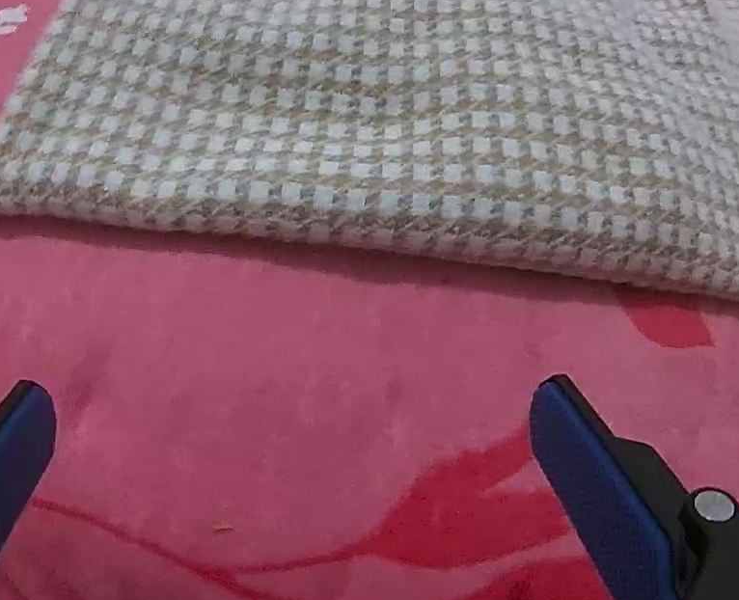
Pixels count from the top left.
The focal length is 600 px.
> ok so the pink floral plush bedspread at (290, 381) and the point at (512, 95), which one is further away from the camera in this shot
The point at (512, 95).
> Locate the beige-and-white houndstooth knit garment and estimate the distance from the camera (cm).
(416, 82), 23.5 centimetres
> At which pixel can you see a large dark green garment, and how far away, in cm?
I don't see a large dark green garment.
